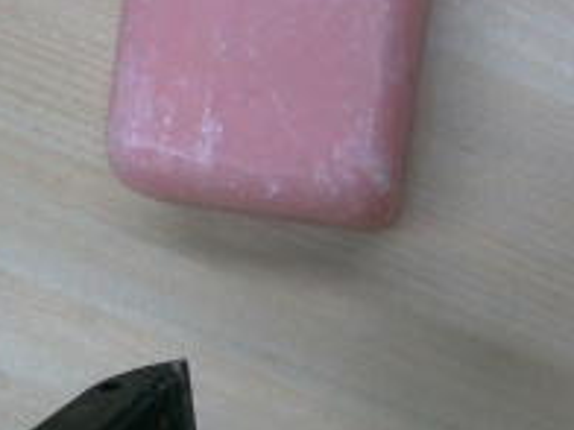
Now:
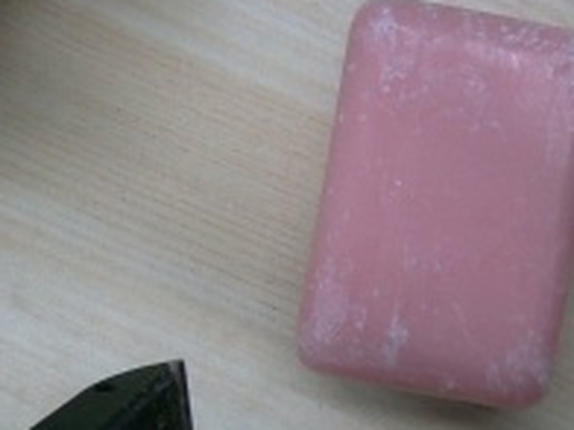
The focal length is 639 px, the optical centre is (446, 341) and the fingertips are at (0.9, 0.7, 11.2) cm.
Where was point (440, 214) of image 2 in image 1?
out of view
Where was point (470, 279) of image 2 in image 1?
[289, 64]
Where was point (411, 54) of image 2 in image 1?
out of view
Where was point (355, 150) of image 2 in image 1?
out of view
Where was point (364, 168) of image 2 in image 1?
out of view
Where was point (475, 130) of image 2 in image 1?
out of view
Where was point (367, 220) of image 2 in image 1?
[170, 1]
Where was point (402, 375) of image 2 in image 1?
[221, 179]
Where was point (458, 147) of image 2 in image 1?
out of view
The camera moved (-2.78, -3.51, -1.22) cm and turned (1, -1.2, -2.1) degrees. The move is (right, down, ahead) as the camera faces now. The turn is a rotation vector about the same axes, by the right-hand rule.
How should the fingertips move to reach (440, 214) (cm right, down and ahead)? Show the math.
Same point in image 1: out of view, so can't triangulate
Depth by eye ≈ 12.4 cm
Right of the camera = (x − centre x) × depth ÷ focal length = (440 − 446) × 12.4 ÷ 639 = -0.1 cm
Down from the camera = (y − centre y) × depth ÷ focal length = (214 − 341) × 12.4 ÷ 639 = -2.5 cm
Offset = (right, down, depth) − fingertips = (-0.1, -2.5, 12.4) − (0.9, 0.7, 11.2) = (-1.0, -3.2, 1.2) cm
Would closing now pinch that exact spot? no
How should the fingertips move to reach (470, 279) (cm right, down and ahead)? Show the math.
Same point in image 1: (289, 64)
Lens distortion: small
Without the rotation = (289, 64) rotated by (-1, 1.2, 2.1) degrees = (314, 73)
Parallax in y = 73 − 279 = -206 px
Pixels from centre = 73 − 341 = -268 px
Depth = (focal length × move down − pixels from centre × move ahead) ÷ parallax = (639 × (-3.51) − (-268) × (-1.22)) ÷ (-206) = (-2242.89 − 326.96) ÷ (-206) = -2569.85 ÷ (-206) = 12.5 cm
Right of the camera = (x − centre x) × depth ÷ focal length = (470 − 446) × 12.5 ÷ 639 = 0.5 cm
Down from the camera = (y − centre y) × depth ÷ focal length = (279 − 341) × 12.5 ÷ 639 = -1.2 cm
Offset = (right, down, depth) − fingertips = (0.5, -1.2, 12.5) − (0.9, 0.7, 11.2) = (-0.4, -1.9, 1.3) cm
Would closing now pinch that exact spot? no
